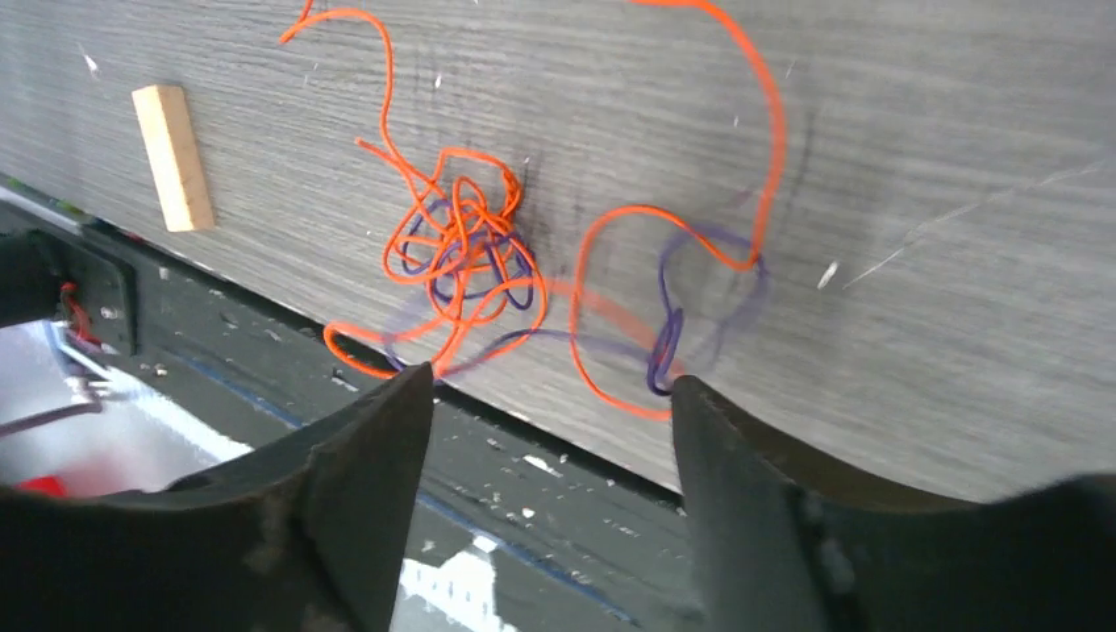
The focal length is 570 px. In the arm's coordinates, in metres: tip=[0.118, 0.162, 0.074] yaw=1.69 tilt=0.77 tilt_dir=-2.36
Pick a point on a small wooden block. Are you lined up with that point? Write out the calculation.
Small wooden block: at (161, 99)
Going straight down, the gripper lands at: (648, 318)
Error right in the picture ≈ -0.266 m
Error up in the picture ≈ 0.081 m
Picture right, in the arm's axes = (cos(yaw), sin(yaw)) = (cos(1.69), sin(1.69)) = (-0.119, 0.993)
Picture up, in the arm's axes = (-sin(yaw), cos(yaw)) = (-0.993, -0.119)
Move = error right × picture right + error up × picture up = -0.266 × (-0.119, 0.993) + 0.081 × (-0.993, -0.119) = (-0.049, -0.274) m
Goal = tip + move = (0.118, 0.162) + (-0.049, -0.274) = (0.069, -0.112) m
Distance to move = √((-0.049)² + (-0.274)²) = 0.278 m
Lined up (within 0.02 m)? 0.278 ≥ 0.02, so no
